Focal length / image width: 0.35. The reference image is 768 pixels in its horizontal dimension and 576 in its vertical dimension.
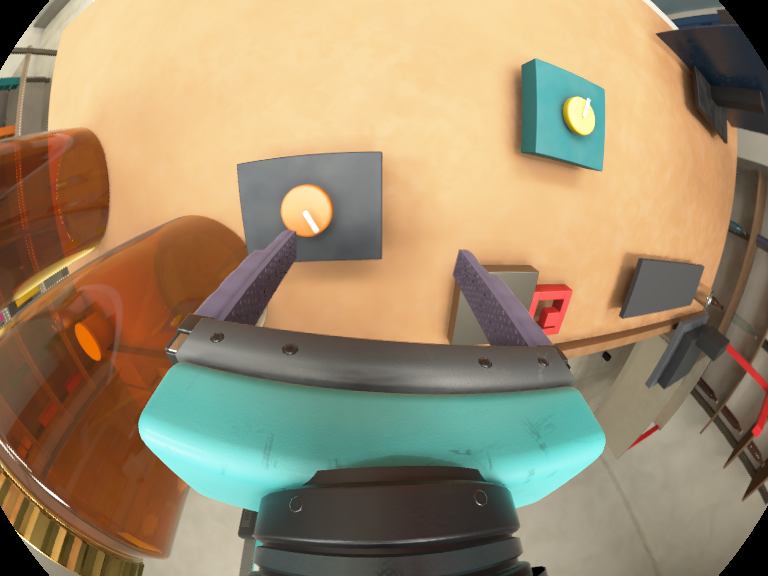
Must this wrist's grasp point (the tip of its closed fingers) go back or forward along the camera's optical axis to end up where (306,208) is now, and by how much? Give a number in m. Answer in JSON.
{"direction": "forward", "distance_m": 0.051}

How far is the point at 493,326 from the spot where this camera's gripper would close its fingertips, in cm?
10.6

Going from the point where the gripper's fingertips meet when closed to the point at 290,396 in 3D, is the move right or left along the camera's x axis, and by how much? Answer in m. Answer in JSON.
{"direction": "left", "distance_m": 0.017}

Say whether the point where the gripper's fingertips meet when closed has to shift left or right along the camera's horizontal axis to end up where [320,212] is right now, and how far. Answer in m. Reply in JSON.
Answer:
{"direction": "left", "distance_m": 0.060}

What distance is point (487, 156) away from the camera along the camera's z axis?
0.332 m

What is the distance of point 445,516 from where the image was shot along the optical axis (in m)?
0.030

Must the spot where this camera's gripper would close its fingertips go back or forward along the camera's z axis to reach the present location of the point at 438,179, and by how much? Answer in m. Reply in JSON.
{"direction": "forward", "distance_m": 0.139}

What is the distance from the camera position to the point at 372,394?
6.2 centimetres

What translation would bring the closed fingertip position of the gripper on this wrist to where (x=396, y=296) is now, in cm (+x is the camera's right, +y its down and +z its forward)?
(2.5, 4.1, 21.9)

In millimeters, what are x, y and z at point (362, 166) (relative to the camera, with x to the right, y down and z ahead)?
(-22, -124, 252)

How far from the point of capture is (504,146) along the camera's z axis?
1.065 feet

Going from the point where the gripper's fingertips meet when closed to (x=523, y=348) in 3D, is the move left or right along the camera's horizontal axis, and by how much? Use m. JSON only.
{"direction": "right", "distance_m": 0.055}

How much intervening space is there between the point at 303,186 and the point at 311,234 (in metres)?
0.052

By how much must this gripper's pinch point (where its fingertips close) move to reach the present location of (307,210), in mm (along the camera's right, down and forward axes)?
(-73, -52, 52)

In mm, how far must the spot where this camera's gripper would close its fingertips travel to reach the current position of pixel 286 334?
139

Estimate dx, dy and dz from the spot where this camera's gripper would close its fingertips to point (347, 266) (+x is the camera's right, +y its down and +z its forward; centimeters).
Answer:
(-5.0, -0.5, 19.0)

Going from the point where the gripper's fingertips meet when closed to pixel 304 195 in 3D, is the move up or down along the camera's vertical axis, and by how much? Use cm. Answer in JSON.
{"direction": "up", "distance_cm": 6.6}

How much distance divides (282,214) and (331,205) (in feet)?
0.174

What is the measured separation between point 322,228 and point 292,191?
5.1 cm

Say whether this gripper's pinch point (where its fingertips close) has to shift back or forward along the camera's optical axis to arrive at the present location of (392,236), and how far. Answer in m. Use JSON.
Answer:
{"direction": "forward", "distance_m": 0.174}
